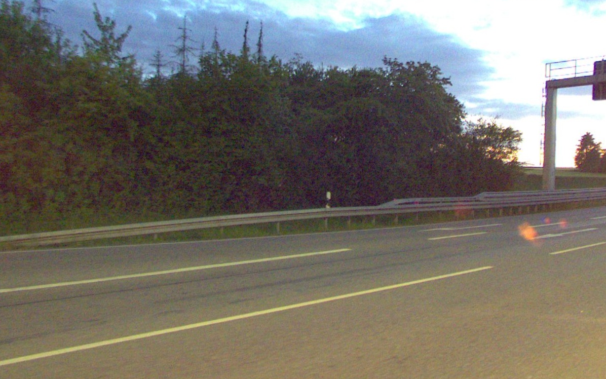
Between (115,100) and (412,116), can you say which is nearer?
(115,100)

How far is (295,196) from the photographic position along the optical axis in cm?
2122

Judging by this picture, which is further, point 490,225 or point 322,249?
point 490,225

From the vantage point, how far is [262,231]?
15437 millimetres

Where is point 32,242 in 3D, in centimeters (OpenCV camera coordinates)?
(-646, 123, 1225)

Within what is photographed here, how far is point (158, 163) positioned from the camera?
62.0 feet

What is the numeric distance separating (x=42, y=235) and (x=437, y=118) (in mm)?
19498

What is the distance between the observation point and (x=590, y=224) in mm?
17310

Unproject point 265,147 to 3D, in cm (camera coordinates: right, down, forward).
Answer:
(-151, -167, 2072)

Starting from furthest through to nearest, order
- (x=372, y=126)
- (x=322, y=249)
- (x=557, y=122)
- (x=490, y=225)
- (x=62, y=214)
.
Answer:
(x=557, y=122), (x=372, y=126), (x=490, y=225), (x=62, y=214), (x=322, y=249)

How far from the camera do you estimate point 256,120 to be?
833 inches

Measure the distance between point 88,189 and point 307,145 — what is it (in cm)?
888

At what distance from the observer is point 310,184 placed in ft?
70.8

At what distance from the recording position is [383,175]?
2532 centimetres

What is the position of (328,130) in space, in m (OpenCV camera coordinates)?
(1.19, -2.67, 23.57)

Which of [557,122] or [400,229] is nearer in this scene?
[400,229]

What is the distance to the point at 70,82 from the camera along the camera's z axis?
56.0 feet

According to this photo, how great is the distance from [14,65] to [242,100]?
969 centimetres

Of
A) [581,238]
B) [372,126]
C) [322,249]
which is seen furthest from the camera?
[372,126]

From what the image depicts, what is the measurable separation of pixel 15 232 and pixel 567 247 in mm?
14773

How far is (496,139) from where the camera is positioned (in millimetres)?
30614

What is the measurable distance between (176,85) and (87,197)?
5.03 m

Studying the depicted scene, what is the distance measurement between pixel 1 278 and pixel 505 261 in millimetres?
8706
